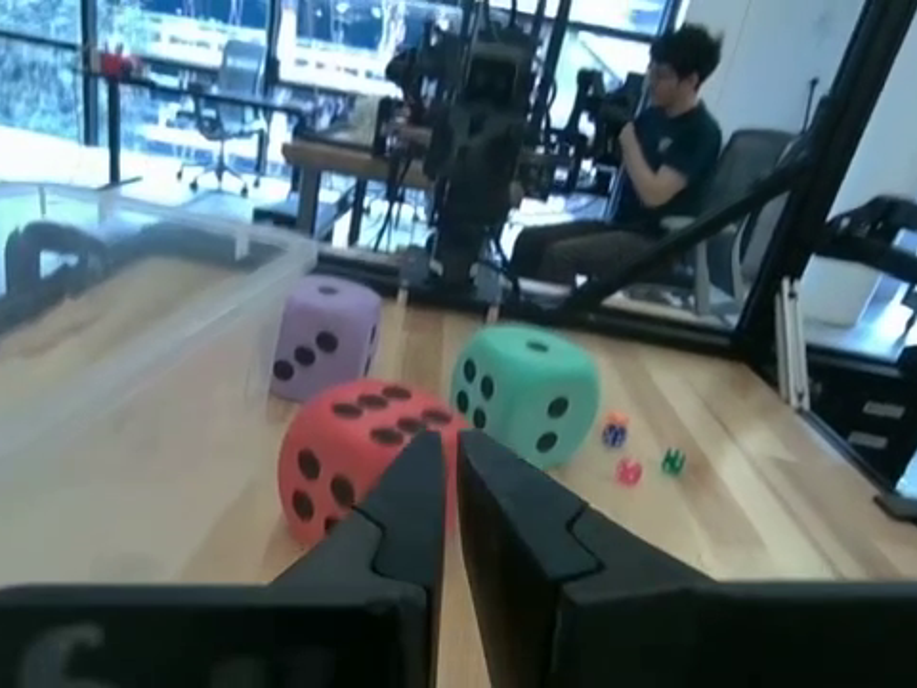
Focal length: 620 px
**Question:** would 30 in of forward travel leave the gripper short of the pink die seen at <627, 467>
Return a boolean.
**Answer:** false

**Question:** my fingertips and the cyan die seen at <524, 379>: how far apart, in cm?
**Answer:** around 31.2 cm

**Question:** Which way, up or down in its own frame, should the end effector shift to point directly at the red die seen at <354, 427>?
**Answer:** down

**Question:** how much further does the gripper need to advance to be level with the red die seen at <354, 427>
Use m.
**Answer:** around 0.177 m

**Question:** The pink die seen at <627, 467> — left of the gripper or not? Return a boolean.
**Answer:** false

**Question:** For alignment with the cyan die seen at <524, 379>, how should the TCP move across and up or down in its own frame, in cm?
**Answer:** 7.2 cm to the right; 10.4 cm down

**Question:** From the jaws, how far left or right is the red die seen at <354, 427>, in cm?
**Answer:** 3.3 cm to the left

